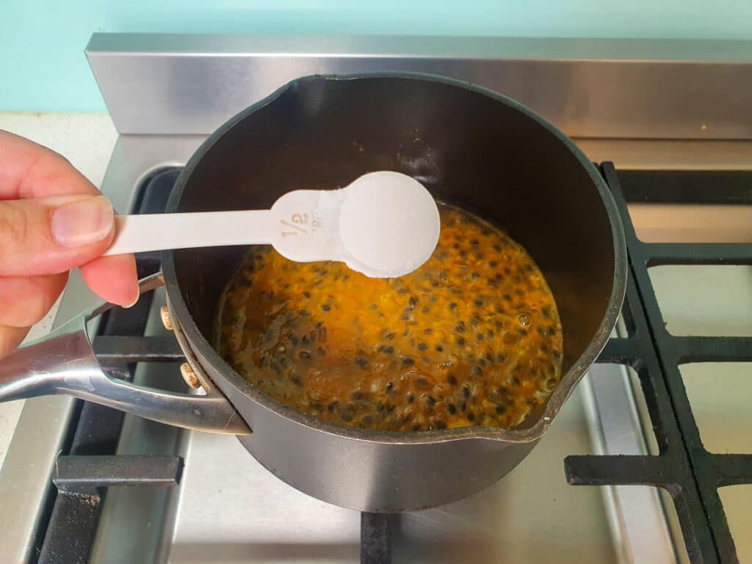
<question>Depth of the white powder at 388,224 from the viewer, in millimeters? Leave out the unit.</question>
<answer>235</answer>
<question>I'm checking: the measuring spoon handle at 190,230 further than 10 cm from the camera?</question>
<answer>yes</answer>
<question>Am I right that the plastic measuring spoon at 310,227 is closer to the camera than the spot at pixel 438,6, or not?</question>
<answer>yes</answer>
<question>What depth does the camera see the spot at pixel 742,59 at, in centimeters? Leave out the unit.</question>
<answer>30.2</answer>
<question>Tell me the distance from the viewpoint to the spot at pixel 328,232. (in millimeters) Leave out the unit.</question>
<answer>233</answer>
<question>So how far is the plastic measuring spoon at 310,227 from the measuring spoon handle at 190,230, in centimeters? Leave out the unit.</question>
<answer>3.2</answer>
